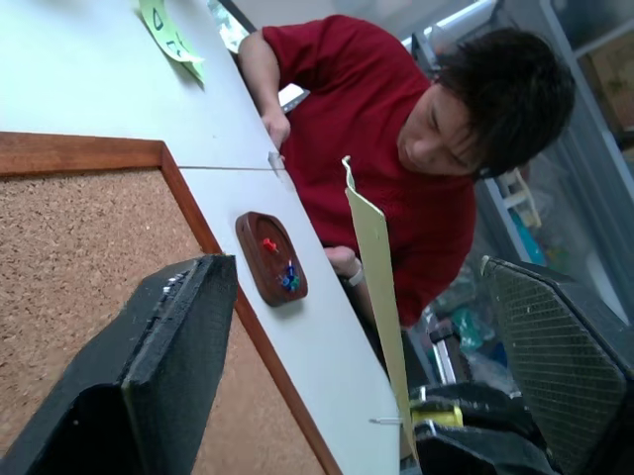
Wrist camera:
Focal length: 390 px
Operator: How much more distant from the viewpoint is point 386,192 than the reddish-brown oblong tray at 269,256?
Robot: About 16.0 inches further away.
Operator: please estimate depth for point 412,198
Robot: 30.8 inches, roughly.
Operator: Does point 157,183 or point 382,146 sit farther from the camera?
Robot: I think point 382,146.
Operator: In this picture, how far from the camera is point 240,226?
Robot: Maybe 14.6 inches.
